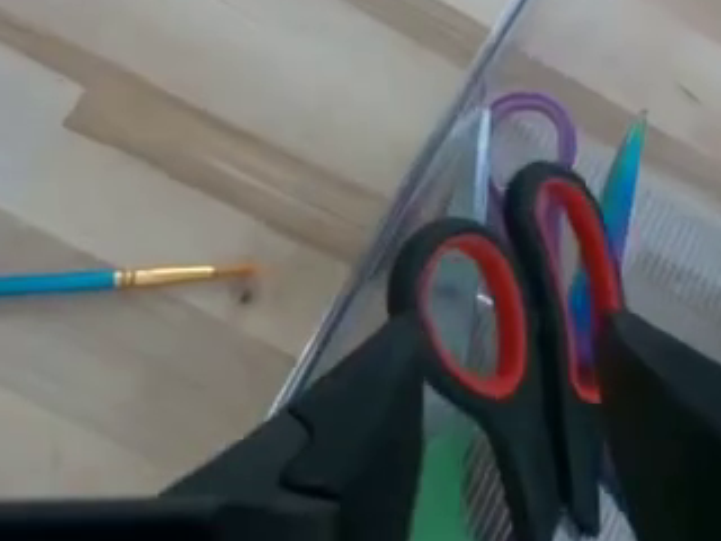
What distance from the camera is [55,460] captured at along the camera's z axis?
224 mm

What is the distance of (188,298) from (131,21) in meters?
0.09

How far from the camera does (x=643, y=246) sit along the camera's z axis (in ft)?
0.82

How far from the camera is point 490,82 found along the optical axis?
0.25 metres

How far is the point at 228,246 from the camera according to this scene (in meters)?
0.24

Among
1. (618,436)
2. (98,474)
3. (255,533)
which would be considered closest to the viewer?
(255,533)

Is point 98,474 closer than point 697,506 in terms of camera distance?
No

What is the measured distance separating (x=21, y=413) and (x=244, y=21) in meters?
0.14

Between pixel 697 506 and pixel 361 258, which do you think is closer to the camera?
pixel 697 506

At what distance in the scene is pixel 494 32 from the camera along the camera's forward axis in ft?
0.83

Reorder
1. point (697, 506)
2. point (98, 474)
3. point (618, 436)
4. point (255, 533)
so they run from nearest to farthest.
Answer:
point (255, 533), point (697, 506), point (618, 436), point (98, 474)

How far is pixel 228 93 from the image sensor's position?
0.24 m

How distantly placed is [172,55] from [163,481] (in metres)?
0.13

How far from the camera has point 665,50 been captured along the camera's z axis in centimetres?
26.1

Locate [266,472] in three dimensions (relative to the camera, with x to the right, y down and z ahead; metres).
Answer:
(-0.008, 0.017, 0.065)

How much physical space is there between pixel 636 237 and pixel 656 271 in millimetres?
14

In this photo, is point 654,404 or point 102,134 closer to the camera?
point 654,404

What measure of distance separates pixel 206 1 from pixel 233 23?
1.1 cm

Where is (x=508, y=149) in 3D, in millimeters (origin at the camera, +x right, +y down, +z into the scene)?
(51, -42, 247)

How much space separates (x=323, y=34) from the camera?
9.75 inches

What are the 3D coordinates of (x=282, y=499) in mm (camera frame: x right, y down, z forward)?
(-6, 18, 59)

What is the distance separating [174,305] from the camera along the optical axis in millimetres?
232

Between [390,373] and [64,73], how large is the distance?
19.4cm
